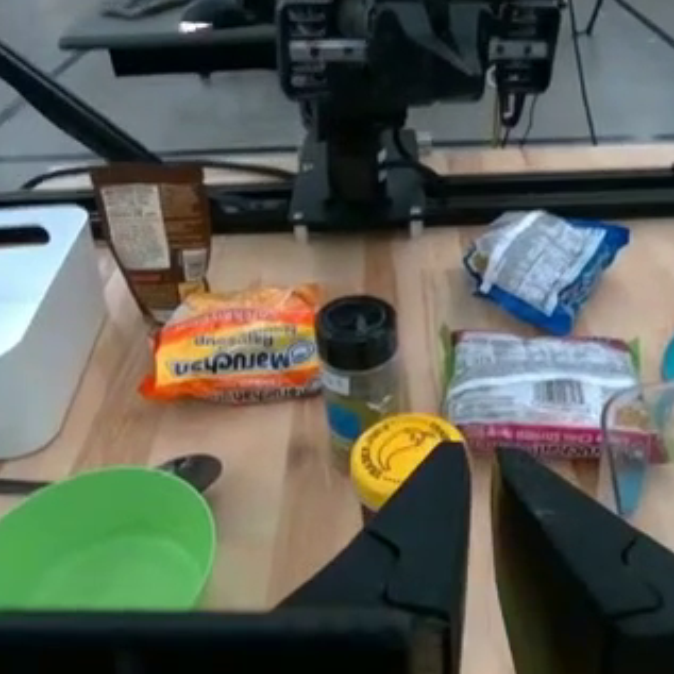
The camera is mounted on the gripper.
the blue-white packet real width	98 millimetres
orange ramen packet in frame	Yes
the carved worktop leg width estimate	Not found
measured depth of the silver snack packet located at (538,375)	425 millimetres
